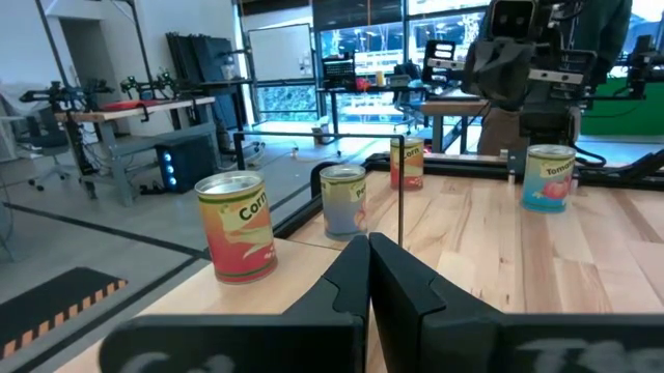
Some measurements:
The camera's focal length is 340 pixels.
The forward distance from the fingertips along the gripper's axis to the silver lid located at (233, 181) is 22.9 cm.
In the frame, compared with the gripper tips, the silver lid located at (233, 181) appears higher.
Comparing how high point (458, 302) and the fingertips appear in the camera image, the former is lower.
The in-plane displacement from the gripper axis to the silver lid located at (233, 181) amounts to 11.5 cm to the left and 5.4 cm down.
